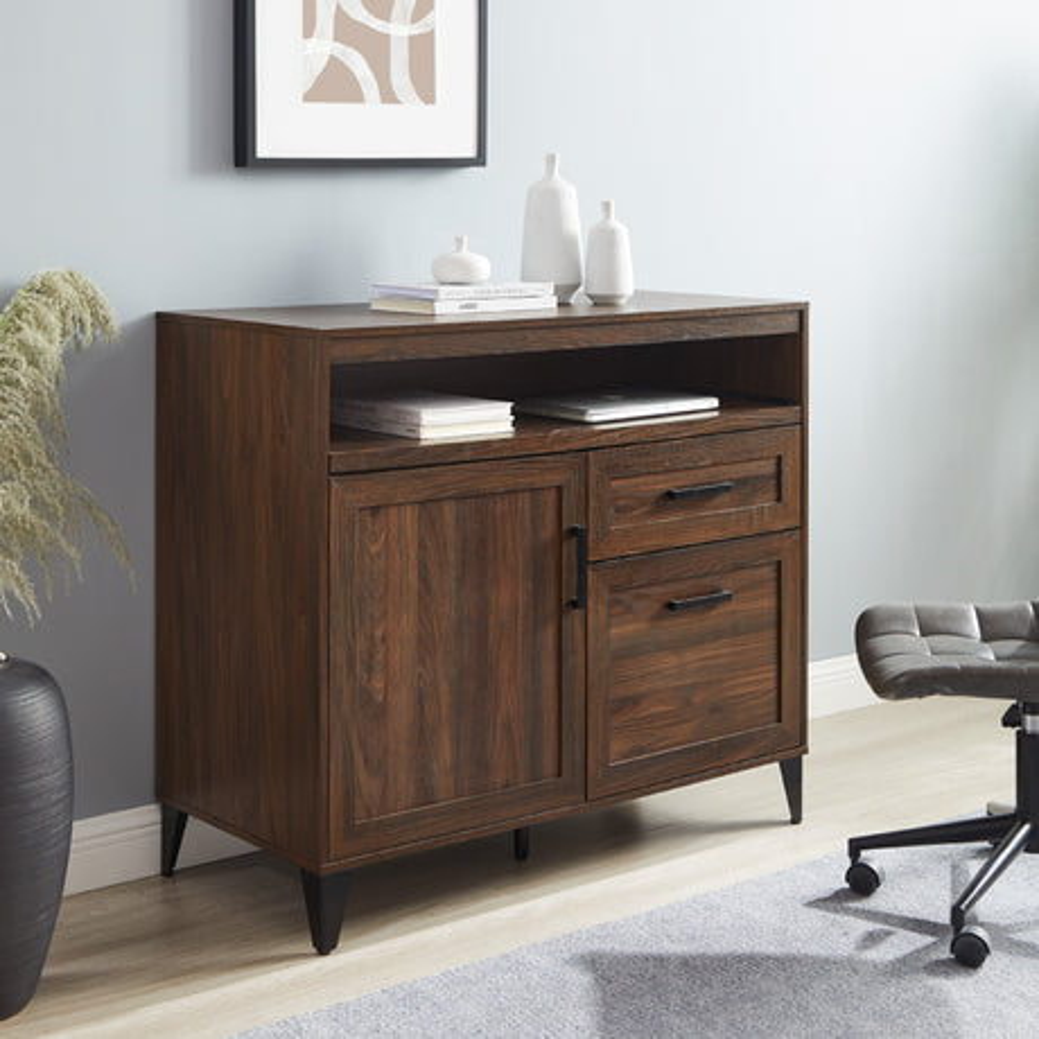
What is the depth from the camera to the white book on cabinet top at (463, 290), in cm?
294.5
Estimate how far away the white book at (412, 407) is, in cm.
284.8
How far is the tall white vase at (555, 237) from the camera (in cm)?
317.2
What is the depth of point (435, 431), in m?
2.824
